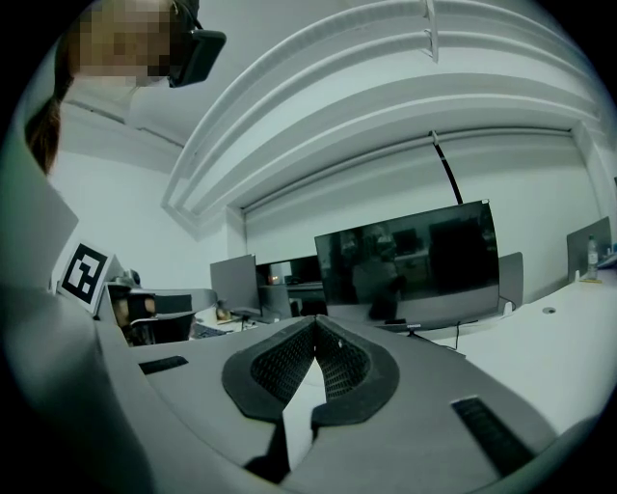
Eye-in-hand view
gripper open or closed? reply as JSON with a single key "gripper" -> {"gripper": "open"}
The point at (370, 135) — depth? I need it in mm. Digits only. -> 681
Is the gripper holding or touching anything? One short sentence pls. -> No, I don't see any object held in the gripper.
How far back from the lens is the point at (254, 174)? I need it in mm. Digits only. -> 1077
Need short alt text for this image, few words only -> Fisheye wrist-camera view of an office with monitors
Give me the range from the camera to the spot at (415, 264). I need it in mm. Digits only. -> 381
